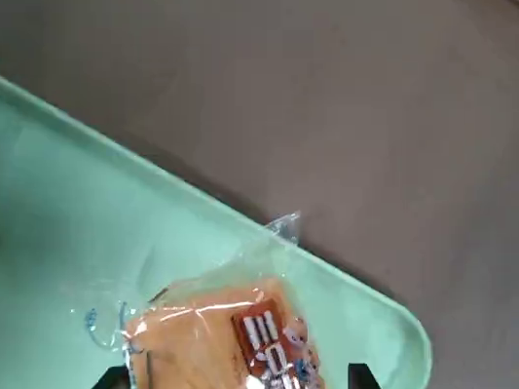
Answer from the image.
[request] The distance from the gripper fingertips to the tray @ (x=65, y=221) is what? Round it.
[reply] ~12cm
